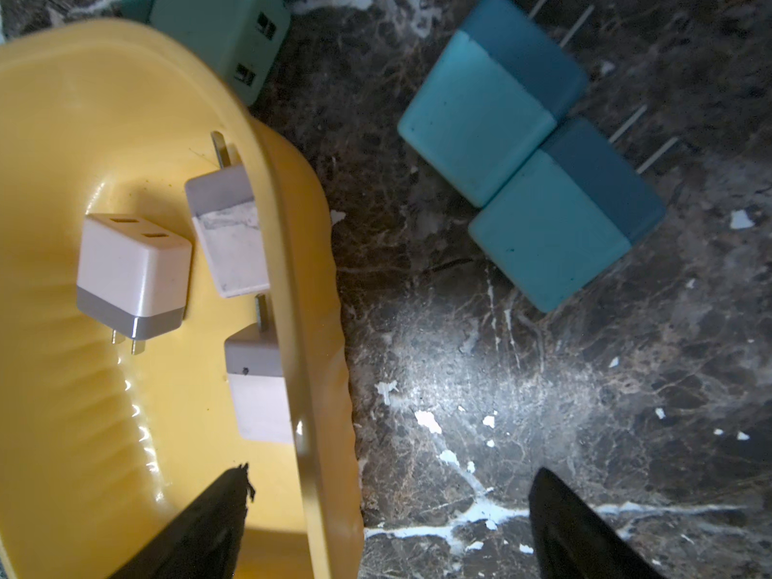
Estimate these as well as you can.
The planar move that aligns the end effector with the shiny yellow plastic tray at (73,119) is 5 inches left and 3 inches up.
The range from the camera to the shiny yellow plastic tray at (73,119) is 5 inches.
